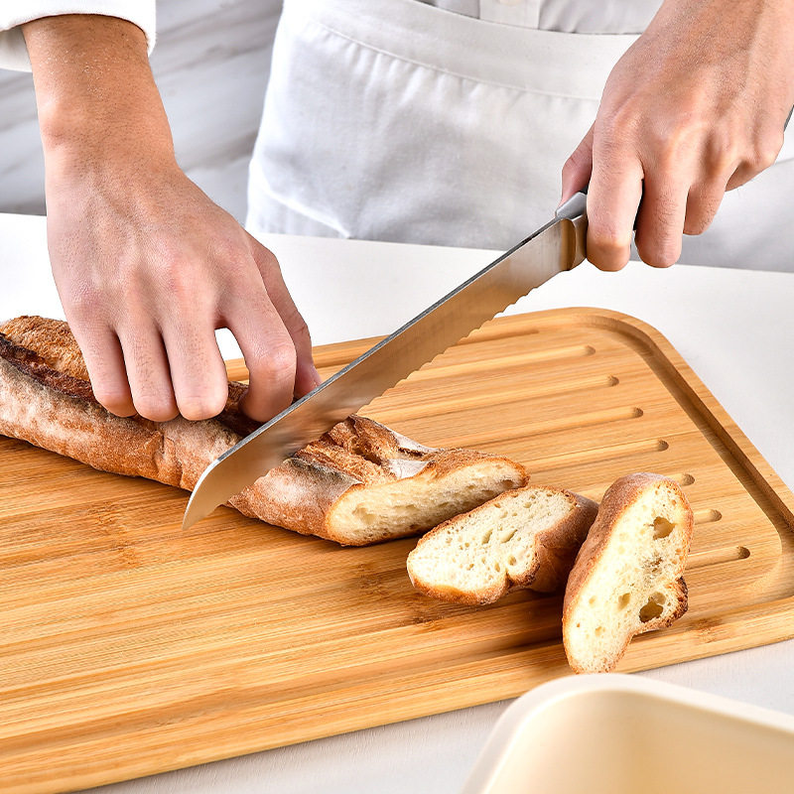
the bread slice located at column 626, row 571 width estimate: 4.4 cm
object length the bread slice located at column 626, row 571: 8.0 cm
the bread slice located at column 626, row 571 camera distance: 56.9 cm
